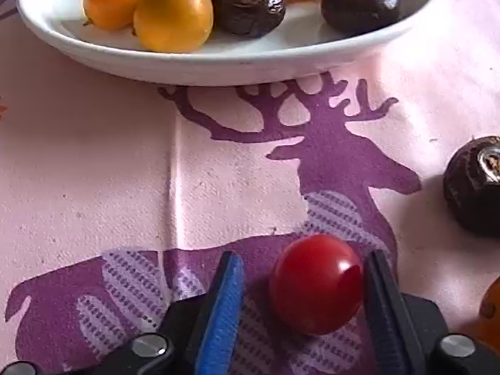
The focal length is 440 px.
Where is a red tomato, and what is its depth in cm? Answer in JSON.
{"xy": [314, 285], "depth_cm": 11.4}
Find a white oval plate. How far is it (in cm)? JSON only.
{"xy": [380, 37], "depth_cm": 17.5}
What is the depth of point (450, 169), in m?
0.164
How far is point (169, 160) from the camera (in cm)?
17.1
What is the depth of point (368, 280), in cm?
10.9
